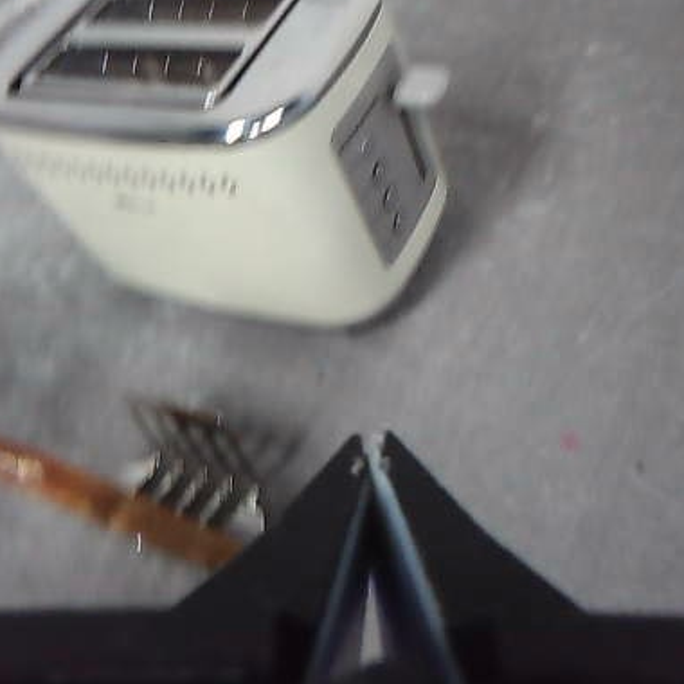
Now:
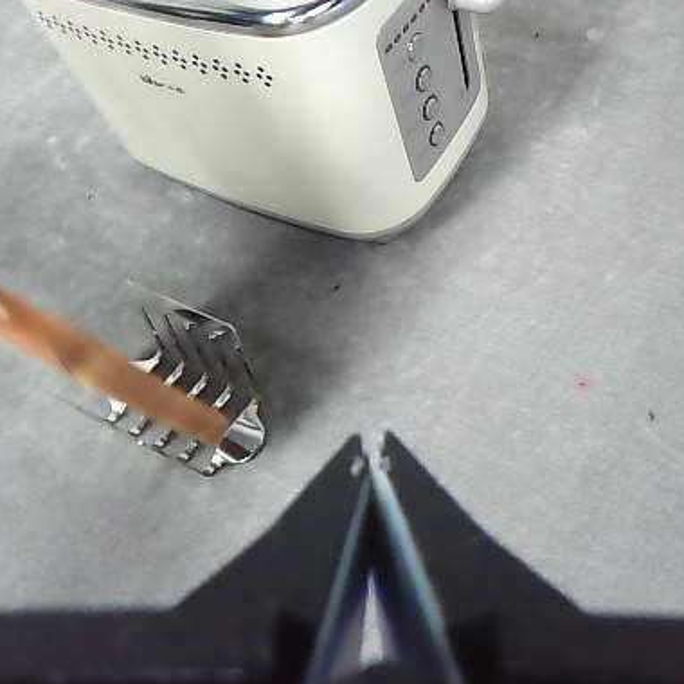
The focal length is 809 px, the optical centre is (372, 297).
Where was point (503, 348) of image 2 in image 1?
[488, 419]
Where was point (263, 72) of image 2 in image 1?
[228, 183]
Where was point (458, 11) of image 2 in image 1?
[405, 110]
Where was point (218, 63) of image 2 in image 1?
[185, 180]
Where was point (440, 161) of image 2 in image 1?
[406, 247]
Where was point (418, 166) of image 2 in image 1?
[386, 254]
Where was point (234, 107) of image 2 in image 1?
[204, 218]
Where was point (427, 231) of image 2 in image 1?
[403, 314]
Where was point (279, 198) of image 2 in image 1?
[258, 300]
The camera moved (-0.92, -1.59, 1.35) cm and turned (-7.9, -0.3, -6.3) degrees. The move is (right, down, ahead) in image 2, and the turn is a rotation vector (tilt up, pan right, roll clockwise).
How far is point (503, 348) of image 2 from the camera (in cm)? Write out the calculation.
Match in image 1: (488, 419)
Lens distortion: small
Corrected for the turn = (488, 419) rotated by (7.9, 0.3, 6.3) degrees = (483, 319)
Parallax in y = 319 - 348 = -29 px
Pixels from centre = 319 - 297 = 22 px
Depth = (focal length × move down - pixels from centre × move ahead) / parallax = (809 × (-1.59) - 22 × 1.35) / (-29) = (-1286.31 - 29.7) / (-29) = -1316.01 / (-29) = 45.4 cm
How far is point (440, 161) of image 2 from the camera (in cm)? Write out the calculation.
Match in image 1: (406, 247)
Lens distortion: small
Corrected for the turn = (406, 247) rotated by (7.9, 0.3, 6.3) degrees = (422, 138)
Parallax in y = 138 - 161 = -23 px
Pixels from centre = 138 - 297 = -159 px
Depth = (focal length × move down - pixels from centre × move ahead) / parallax = (809 × (-1.59) - (-159) × 1.35) / (-23) = (-1286.31 - (-214.65)) / (-23) = -1071.66 / (-23) = 46.6 cm
